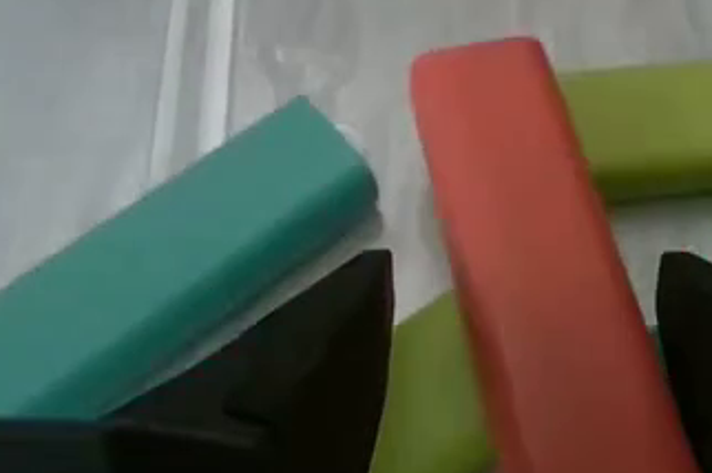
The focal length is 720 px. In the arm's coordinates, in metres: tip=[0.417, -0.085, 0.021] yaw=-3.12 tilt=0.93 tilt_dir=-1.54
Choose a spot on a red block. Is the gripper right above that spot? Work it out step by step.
Red block: at (549, 319)
Spot straight below the gripper: (505, 288)
Error right in the image ≈ 0.005 m
Error up in the image ≈ -0.008 m
Image right, in the arm's axes = (cos(yaw), sin(yaw)) = (cos(-3.12), sin(-3.12)) = (-1.000, -0.022)
Image up, in the arm's axes = (-sin(yaw), cos(yaw)) = (0.022, -1.000)
Move = error right × image right + error up × image up = 0.005 × (-1.000, -0.022) + (-0.008) × (0.022, -1.000) = (-0.005, 0.008) m
New position = tip + move = (0.417, -0.085) + (-0.005, 0.008) = (0.412, -0.077) m
Distance to move = √((-0.005)² + 0.008²) = 0.009 m
Lined up (within 0.02 m)? 0.009 < 0.02, so yes
